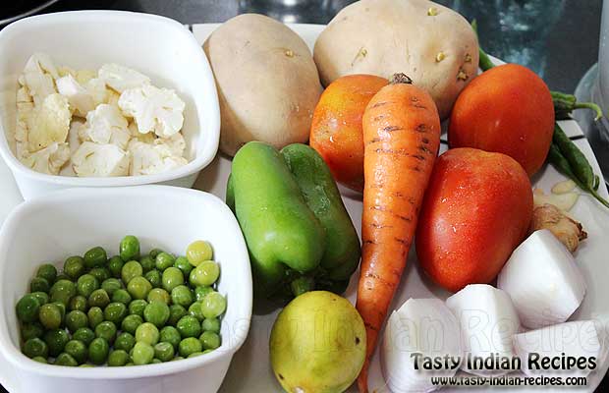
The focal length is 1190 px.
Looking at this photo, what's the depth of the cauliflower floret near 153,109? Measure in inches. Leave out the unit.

25

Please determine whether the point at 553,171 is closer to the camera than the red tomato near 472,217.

No.

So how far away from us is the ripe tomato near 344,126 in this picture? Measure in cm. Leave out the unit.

63

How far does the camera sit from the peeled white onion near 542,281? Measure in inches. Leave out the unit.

22

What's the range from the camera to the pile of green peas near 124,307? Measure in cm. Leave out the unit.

56

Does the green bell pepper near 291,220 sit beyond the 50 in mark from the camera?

No.

